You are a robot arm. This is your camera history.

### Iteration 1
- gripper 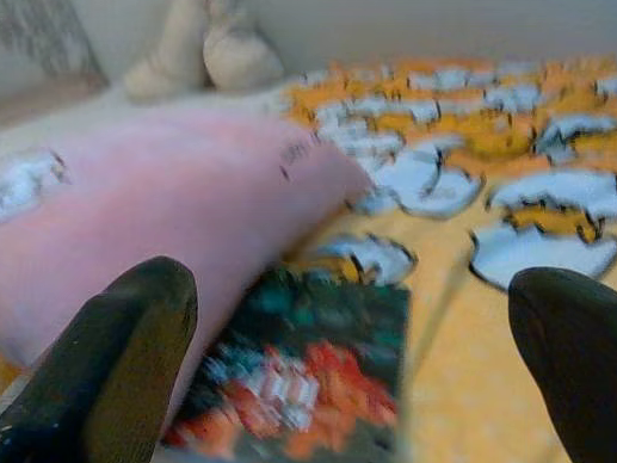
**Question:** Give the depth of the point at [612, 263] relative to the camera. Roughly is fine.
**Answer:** 16 inches

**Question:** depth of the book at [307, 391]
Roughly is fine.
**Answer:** 12 inches

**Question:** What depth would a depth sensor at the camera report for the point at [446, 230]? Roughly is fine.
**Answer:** 19 inches

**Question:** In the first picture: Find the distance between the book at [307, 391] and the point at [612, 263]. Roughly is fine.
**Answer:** 11 inches


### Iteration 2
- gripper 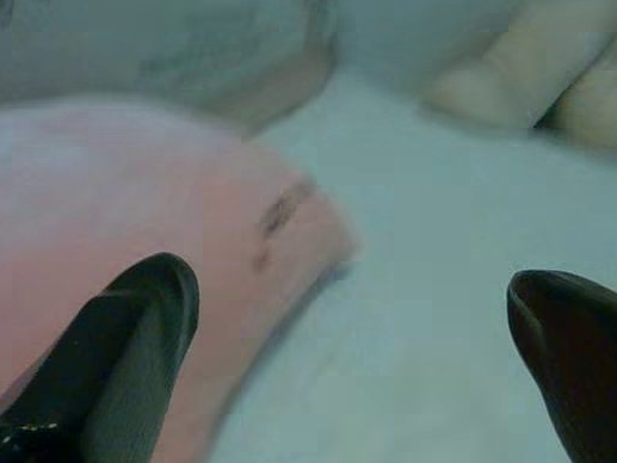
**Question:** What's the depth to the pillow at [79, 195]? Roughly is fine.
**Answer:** 10 inches

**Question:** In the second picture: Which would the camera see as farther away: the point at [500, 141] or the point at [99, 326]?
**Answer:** The point at [500, 141]

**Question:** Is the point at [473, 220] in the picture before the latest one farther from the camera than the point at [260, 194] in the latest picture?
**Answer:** Yes

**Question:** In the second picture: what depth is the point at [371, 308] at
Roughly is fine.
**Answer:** 16 inches

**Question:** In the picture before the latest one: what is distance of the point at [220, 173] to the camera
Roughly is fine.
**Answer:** 14 inches

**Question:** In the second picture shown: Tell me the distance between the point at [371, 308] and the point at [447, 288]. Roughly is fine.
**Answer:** 4 inches

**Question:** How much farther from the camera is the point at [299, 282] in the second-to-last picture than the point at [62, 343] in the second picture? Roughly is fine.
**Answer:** 14 inches

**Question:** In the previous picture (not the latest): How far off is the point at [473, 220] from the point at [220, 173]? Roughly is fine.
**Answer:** 10 inches

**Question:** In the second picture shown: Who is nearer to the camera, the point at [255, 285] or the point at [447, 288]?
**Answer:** The point at [255, 285]

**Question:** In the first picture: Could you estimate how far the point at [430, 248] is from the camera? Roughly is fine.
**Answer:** 18 inches

